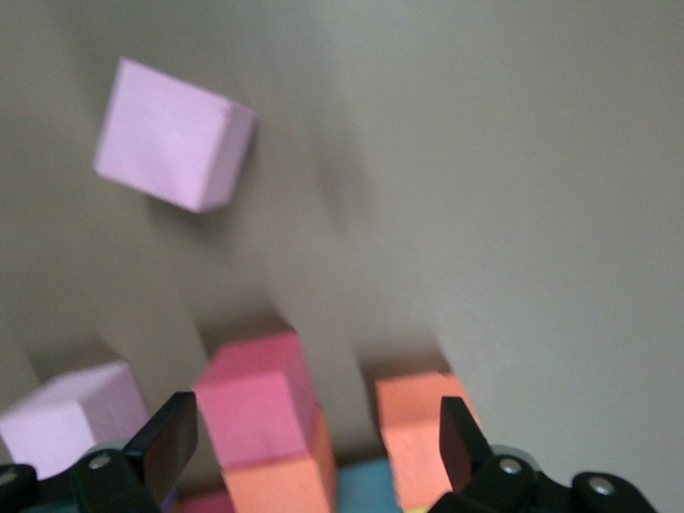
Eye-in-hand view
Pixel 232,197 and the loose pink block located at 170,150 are 7 cm apart.
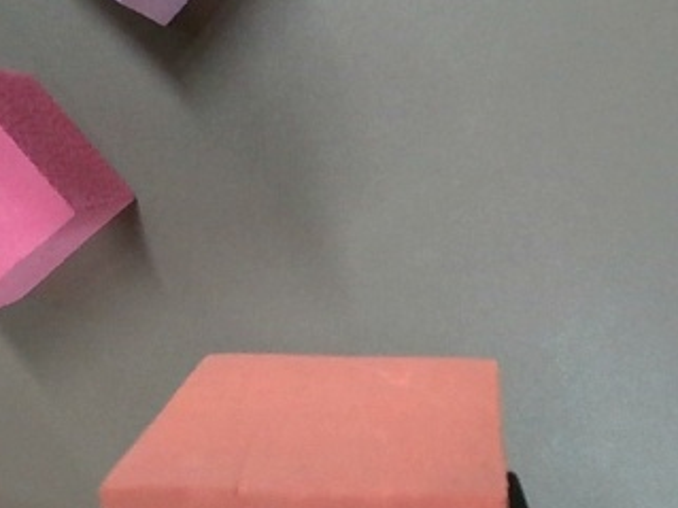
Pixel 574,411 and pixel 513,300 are 5 cm apart.
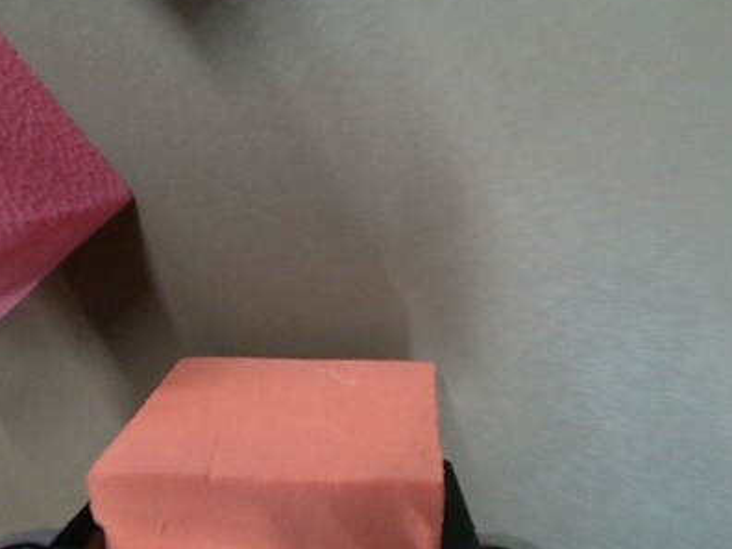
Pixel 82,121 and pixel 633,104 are 14 cm apart.
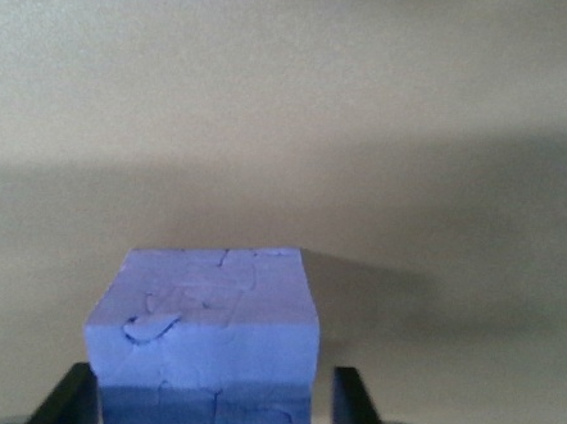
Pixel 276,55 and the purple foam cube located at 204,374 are 10 cm apart.
